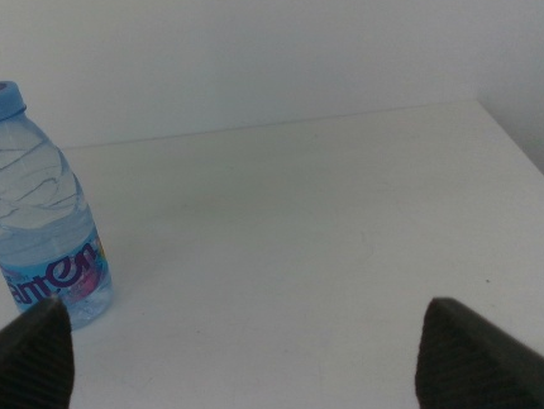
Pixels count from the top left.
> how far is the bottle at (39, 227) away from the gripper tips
9.8 inches
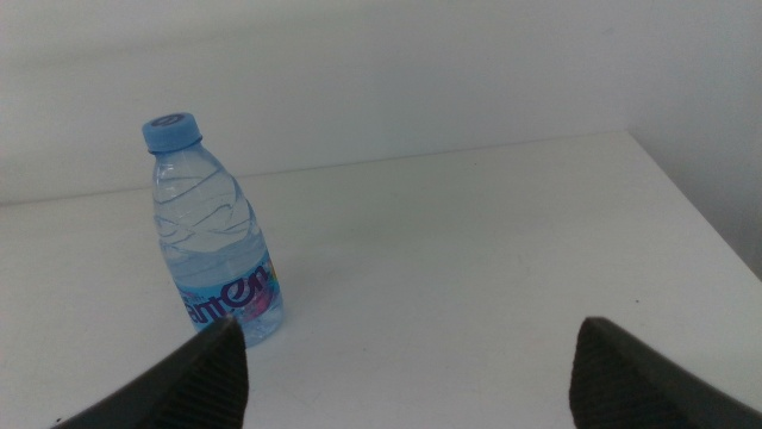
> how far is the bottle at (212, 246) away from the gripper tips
9.8 inches
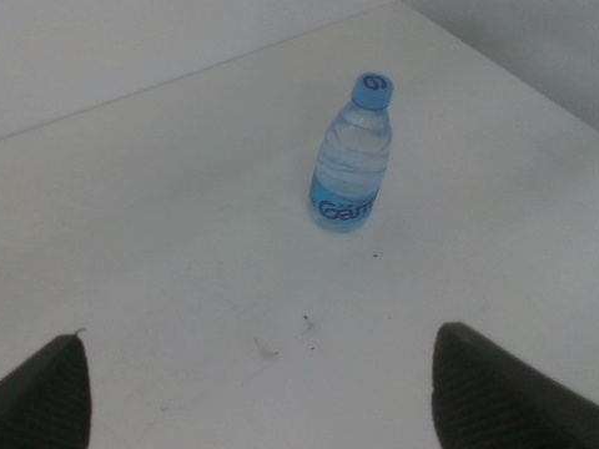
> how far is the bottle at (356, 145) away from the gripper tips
14.9 inches
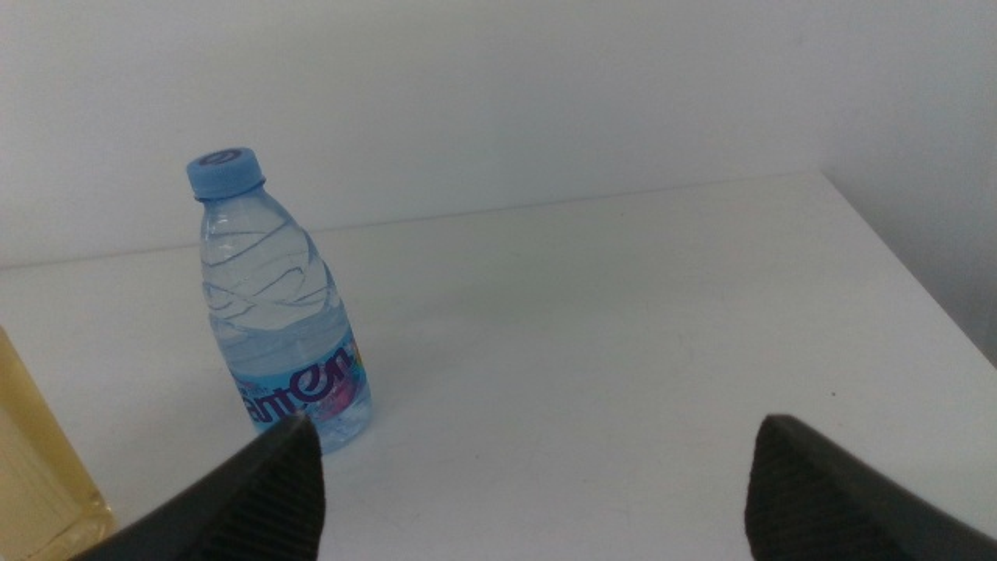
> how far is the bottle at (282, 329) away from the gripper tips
9.8 inches
